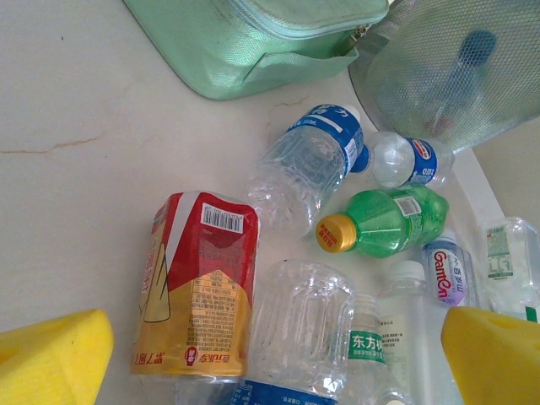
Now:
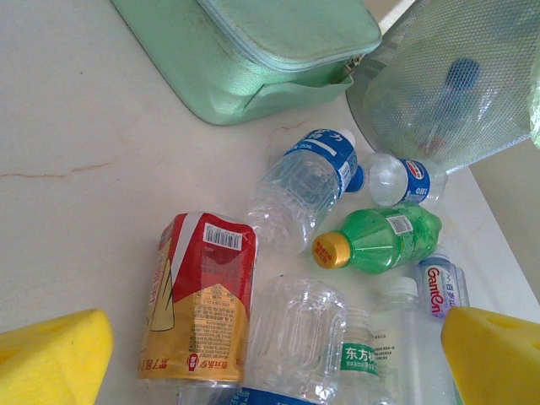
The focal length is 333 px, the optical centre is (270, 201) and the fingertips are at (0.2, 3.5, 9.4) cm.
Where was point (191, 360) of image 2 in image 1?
[190, 354]
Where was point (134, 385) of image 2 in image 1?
[126, 381]
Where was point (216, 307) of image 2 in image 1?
[216, 295]
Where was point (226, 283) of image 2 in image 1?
[227, 269]
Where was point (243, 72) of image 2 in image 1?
[242, 38]
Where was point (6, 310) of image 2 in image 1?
out of view
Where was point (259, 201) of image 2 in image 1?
[260, 180]
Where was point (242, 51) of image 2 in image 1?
[241, 14]
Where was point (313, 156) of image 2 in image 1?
[318, 132]
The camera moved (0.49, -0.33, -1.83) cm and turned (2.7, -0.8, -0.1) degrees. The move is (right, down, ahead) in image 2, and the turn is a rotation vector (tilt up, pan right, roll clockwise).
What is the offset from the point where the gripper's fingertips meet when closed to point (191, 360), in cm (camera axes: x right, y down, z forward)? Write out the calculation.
In image 1: (190, 354)
Lens distortion: small
With the camera's turn undone = (190, 354) rotated by (-2.7, 0.8, 0.1) degrees = (193, 373)
Parallax in y = 373 - 360 = 13 px
Pixels from centre = 373 - 201 = 172 px
Depth = (focal length · move down - pixels from centre · move ahead) / parallax = (333 · (-0.33) - 172 · (-1.83)) / 13 = (-109.89 - (-314.76)) / 13 = 204.87 / 13 = 15.8 cm
Right of the camera = (x - centre x) · depth / focal length = (191 - 270) · 15.8 / 333 = -3.7 cm
Down from the camera = (y - centre y) · depth / focal length = (360 - 201) · 15.8 / 333 = 7.5 cm
Offset = (right, down, depth) - fingertips = (-3.7, 7.5, 15.8) - (0.2, 3.5, 9.4) = (-3.9, 4.0, 6.4) cm
Is that point where the fingertips would close? no
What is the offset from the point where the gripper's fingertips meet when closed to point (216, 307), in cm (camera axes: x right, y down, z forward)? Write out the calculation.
In image 1: (216, 295)
Lens distortion: small
With the camera's turn undone = (216, 295) rotated by (-2.7, 0.8, 0.1) degrees = (220, 312)
Parallax in y = 312 - 307 = 5 px, too small to triangulate
Estimated depth ≈ 17.6 cm
Right of the camera = (x - centre x) · depth / focal length = (216 - 270) · 17.6 / 333 = -2.9 cm
Down from the camera = (y - centre y) · depth / focal length = (307 - 201) · 17.6 / 333 = 5.6 cm
Offset = (right, down, depth) - fingertips = (-2.9, 5.6, 17.6) - (0.2, 3.5, 9.4) = (-3.1, 2.1, 8.2) cm
Is that point where the fingertips would close? no
